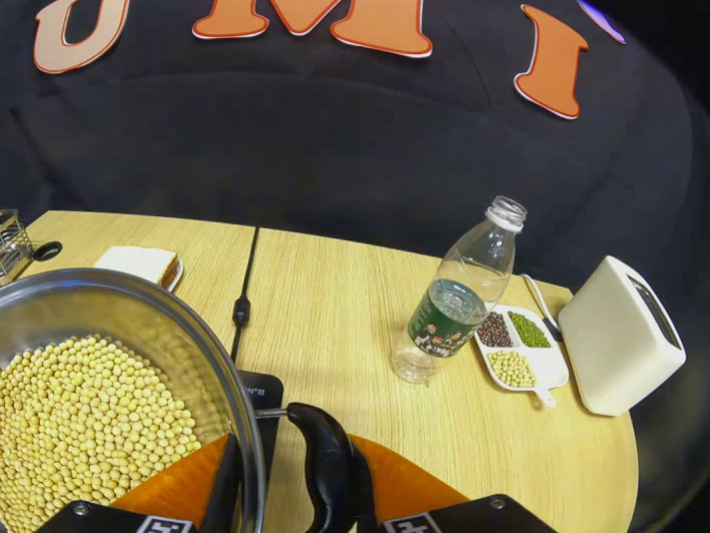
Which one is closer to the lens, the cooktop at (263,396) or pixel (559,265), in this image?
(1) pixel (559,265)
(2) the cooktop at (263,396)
(2) the cooktop at (263,396)
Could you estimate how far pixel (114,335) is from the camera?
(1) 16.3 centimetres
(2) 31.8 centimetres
(1) 16.3 centimetres
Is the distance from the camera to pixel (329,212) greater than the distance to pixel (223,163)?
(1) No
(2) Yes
(2) Yes
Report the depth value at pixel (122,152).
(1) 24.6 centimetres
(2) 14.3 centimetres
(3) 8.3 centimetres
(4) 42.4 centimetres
(4) 42.4 centimetres
